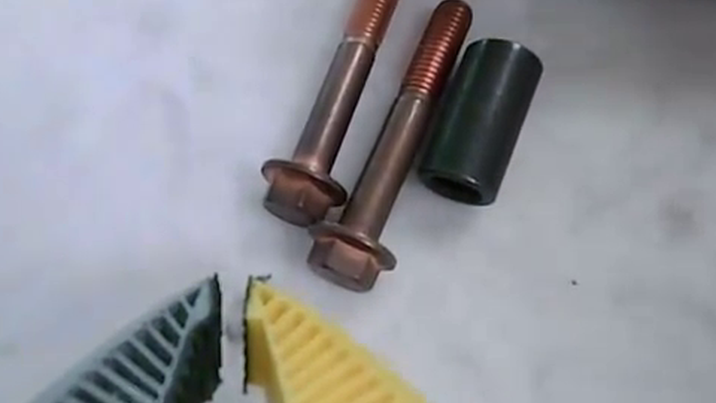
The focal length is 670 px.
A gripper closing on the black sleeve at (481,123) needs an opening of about 0.7 in.
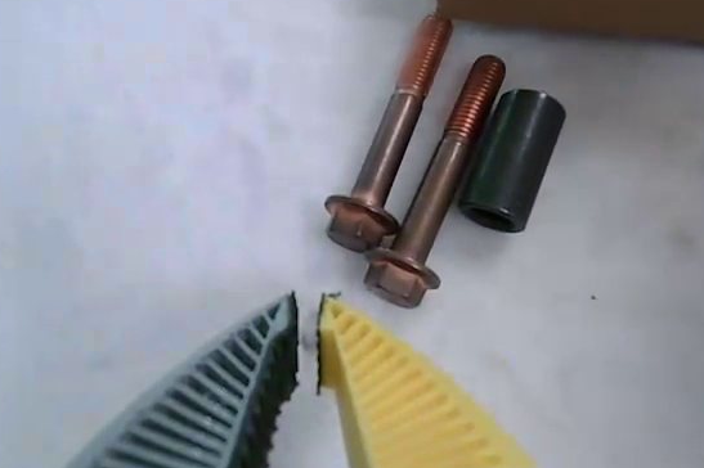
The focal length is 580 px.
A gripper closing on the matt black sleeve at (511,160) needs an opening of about 0.7 in.
